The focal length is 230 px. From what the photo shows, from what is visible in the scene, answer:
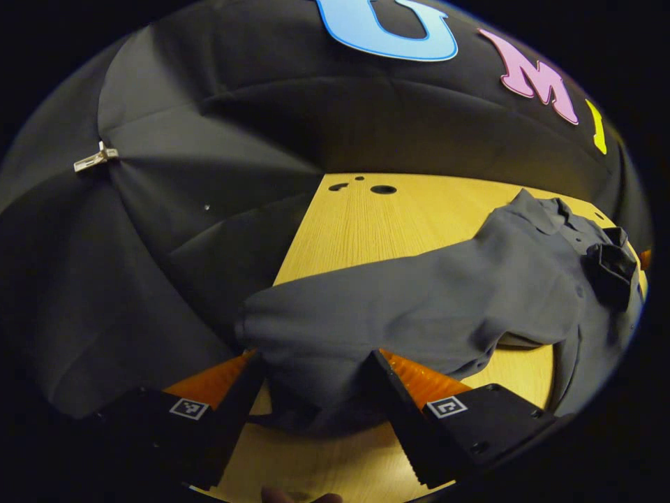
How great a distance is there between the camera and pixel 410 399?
3.02 inches

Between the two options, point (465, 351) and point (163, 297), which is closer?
point (465, 351)

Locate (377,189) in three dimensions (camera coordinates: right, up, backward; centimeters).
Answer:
(9.5, 15.2, -46.4)

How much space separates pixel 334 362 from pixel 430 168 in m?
0.561

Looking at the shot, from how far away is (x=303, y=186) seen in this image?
1.797 ft

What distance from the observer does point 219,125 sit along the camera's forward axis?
1.231 feet

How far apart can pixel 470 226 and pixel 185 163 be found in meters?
0.573

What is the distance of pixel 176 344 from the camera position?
360 mm

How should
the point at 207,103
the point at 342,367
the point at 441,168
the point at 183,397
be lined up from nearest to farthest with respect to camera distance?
1. the point at 183,397
2. the point at 342,367
3. the point at 207,103
4. the point at 441,168

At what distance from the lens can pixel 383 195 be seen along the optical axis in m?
0.432

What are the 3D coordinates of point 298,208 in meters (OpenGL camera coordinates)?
(-0.094, 0.128, -0.568)

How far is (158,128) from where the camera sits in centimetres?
29.4

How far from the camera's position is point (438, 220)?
1.113 feet

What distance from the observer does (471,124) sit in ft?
1.216

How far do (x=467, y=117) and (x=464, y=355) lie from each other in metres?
0.536

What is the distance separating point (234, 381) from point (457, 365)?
0.484 feet

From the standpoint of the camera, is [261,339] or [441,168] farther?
[441,168]
